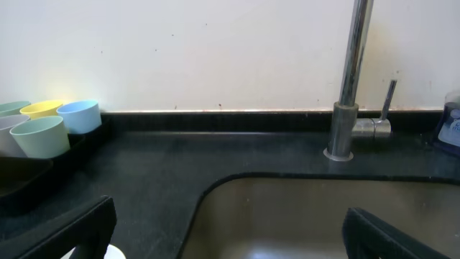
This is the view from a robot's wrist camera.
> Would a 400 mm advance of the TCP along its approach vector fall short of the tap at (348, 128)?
no
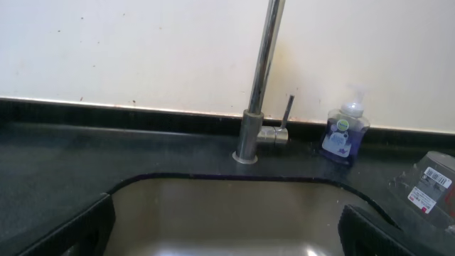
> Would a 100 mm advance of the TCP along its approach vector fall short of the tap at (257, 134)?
yes
